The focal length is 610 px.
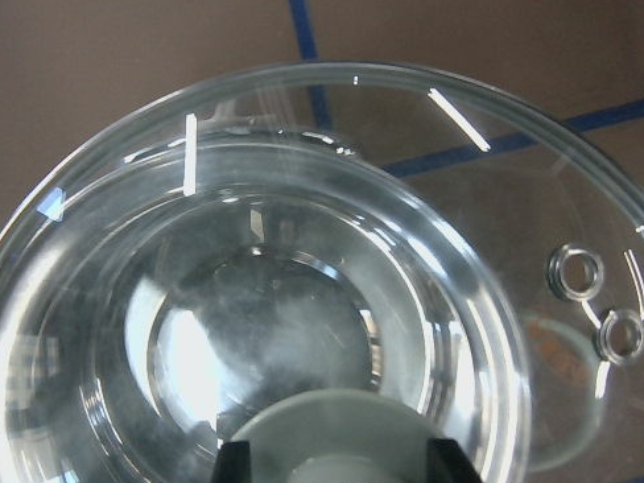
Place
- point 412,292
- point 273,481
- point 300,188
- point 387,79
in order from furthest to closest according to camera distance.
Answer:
point 412,292, point 300,188, point 387,79, point 273,481

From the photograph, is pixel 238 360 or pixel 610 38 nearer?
pixel 238 360

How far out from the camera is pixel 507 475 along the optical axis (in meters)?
0.27

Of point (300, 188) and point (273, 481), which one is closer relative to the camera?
point (273, 481)

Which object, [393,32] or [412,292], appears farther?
[393,32]

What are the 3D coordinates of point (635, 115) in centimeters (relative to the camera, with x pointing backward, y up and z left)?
(-37.3, 7.6, -18.8)

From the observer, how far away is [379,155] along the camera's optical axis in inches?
14.50

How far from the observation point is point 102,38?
36.8 cm

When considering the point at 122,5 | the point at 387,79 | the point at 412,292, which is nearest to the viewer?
the point at 387,79

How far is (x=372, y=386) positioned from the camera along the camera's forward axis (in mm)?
301

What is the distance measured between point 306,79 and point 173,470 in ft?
0.62

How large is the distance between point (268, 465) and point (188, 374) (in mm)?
153

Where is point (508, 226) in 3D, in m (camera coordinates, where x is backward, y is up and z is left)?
(-0.373, 0.009, -0.113)

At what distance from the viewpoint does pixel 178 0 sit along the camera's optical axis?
365 mm

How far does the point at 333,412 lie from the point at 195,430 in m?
0.16

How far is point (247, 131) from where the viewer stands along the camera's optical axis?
0.23 metres

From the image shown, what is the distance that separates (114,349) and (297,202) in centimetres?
10.7

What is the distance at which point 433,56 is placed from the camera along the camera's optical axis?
1.212ft

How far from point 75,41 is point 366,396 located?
30.8 centimetres

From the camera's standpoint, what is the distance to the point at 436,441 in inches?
5.98

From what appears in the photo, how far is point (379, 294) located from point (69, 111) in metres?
0.23

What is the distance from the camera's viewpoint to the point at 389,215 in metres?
0.27

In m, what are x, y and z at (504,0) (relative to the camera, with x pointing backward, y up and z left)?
(-0.365, 0.143, -0.108)
